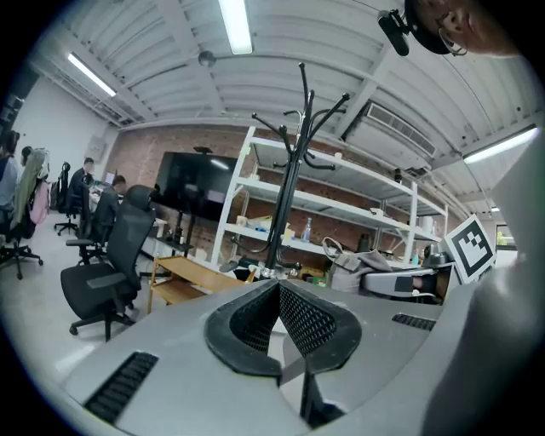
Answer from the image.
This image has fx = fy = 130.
<question>What's the distance to the point at (381, 239) from the camera position?
(A) 105 cm
(B) 160 cm</question>
<answer>B</answer>
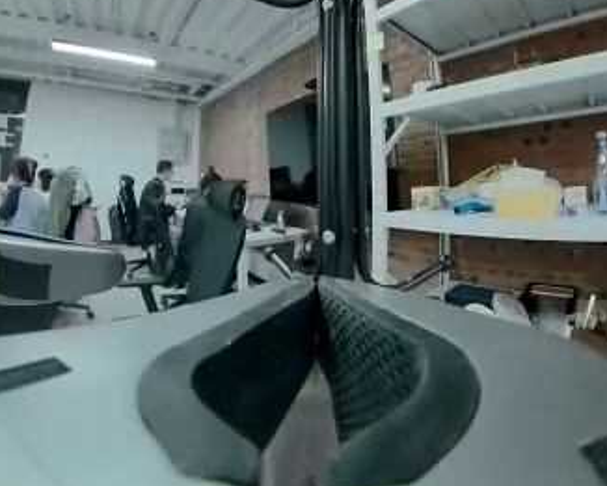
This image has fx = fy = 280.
<question>What's the distance to the point at (267, 45) from the camera position?
(A) 29 cm
(B) 63 cm
(C) 134 cm
(D) 287 cm</question>
<answer>D</answer>
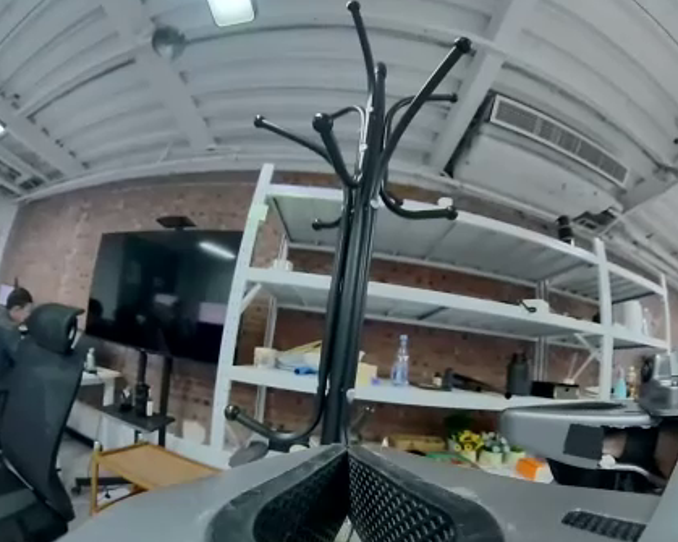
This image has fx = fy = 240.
<question>What's the distance to the point at (196, 379) from the camera position?
(A) 142 cm
(B) 230 cm</question>
<answer>A</answer>
